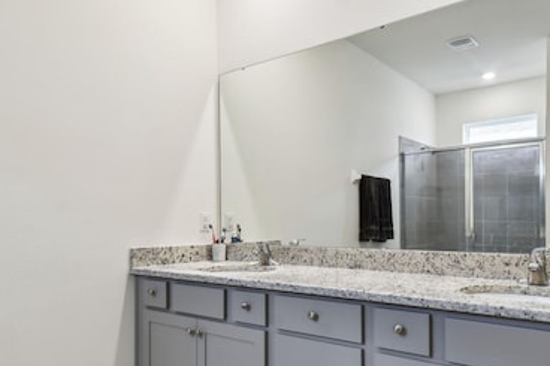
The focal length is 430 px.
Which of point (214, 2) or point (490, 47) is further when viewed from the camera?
point (214, 2)

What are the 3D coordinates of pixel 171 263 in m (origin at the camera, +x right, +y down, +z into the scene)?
(-0.56, 0.46, 2.49)

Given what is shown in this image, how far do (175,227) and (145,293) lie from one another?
42 cm

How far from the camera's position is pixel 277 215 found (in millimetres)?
2510

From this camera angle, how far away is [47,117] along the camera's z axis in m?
2.15

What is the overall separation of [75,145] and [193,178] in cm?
65

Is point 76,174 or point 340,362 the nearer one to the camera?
point 340,362

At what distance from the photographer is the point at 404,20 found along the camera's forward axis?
6.50 ft

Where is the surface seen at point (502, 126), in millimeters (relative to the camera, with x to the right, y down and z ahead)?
(934, -234, 1650)

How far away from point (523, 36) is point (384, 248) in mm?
1078

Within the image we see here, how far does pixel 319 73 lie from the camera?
235 centimetres

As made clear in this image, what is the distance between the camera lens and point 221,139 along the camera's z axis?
2.83 metres

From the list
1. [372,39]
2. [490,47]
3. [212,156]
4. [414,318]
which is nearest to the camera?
[414,318]

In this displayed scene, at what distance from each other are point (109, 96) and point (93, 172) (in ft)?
1.31

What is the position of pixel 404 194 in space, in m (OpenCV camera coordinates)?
(0.61, 0.06, 1.94)

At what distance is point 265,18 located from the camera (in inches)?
103

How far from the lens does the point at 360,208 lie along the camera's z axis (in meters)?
2.10

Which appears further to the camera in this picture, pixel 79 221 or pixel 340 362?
pixel 79 221

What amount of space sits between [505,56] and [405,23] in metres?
0.50

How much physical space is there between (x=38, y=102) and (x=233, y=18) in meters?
1.23

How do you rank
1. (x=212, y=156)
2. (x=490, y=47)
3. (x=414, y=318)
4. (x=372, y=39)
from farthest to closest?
(x=212, y=156)
(x=372, y=39)
(x=490, y=47)
(x=414, y=318)

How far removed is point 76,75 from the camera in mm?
2266

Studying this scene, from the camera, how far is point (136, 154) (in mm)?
2434
